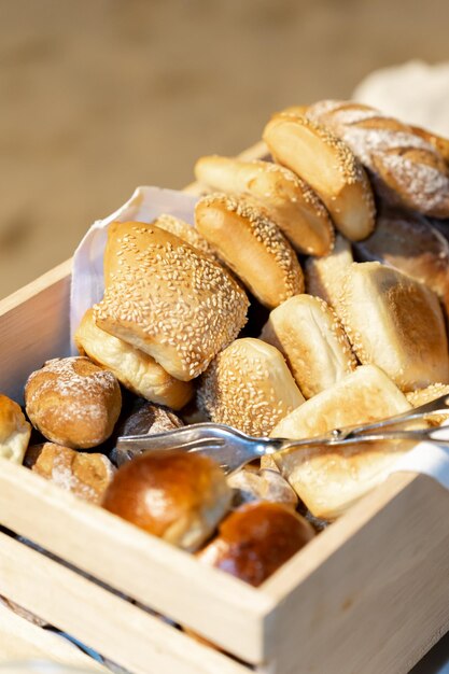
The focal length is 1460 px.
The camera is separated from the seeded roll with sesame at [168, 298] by 0.87 m.
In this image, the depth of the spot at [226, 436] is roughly 0.84 m.
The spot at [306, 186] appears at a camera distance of 0.97 m.
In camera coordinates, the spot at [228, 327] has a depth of 0.89 m.
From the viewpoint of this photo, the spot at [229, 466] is 0.83 m away.
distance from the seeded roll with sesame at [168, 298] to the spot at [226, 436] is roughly 0.09 m
